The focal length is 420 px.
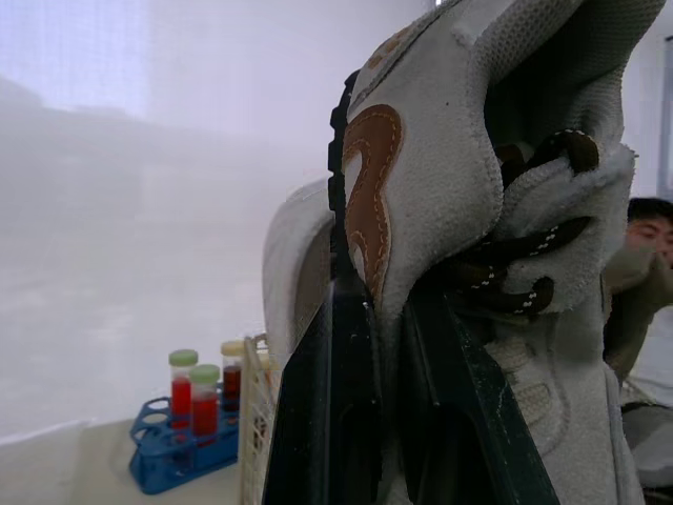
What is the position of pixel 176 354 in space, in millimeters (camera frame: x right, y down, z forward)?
(-212, 132, 531)

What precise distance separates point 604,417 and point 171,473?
0.48 metres

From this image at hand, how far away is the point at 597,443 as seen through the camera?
0.09 meters

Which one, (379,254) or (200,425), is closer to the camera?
(379,254)

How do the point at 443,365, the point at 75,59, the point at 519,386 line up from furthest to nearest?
the point at 75,59 > the point at 519,386 > the point at 443,365

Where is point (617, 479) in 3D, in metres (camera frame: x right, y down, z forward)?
(0.064, 0.052, 0.094)

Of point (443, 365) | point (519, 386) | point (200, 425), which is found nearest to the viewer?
point (443, 365)

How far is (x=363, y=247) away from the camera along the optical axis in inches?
3.06

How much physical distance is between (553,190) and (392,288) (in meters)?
0.03

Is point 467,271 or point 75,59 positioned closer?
point 467,271

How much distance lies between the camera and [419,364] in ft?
0.21

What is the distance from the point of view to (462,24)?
0.08 m

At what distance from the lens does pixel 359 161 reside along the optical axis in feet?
0.29

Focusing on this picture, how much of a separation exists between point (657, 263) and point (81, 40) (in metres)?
0.82

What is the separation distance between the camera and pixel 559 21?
0.07 metres

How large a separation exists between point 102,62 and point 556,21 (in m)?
0.79

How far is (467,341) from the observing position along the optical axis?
0.07 metres

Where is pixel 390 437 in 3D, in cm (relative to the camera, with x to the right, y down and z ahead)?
(0.9, 3.2, 7.1)

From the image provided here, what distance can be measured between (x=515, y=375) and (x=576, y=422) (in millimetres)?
20

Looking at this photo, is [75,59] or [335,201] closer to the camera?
[335,201]

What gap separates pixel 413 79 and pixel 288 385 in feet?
0.20

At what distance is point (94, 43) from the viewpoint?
672 mm

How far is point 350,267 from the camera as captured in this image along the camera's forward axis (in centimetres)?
8.0
